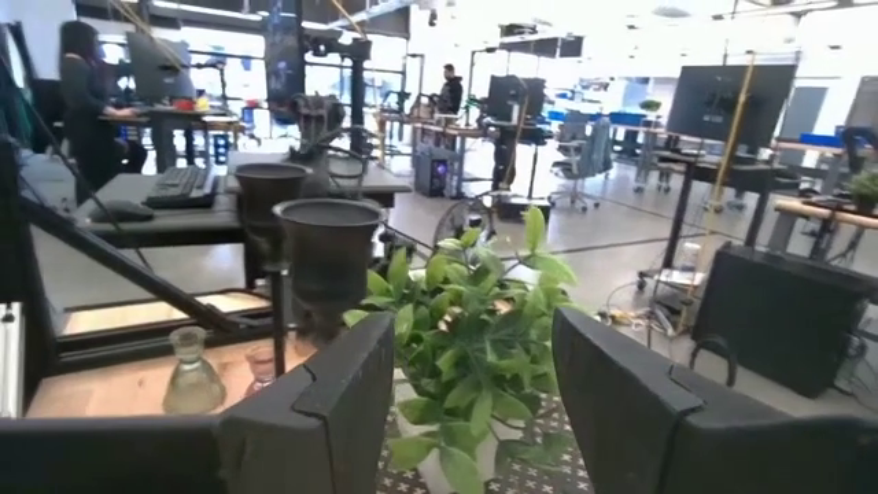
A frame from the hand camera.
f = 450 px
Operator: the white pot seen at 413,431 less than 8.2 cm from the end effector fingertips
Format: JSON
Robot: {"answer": false}
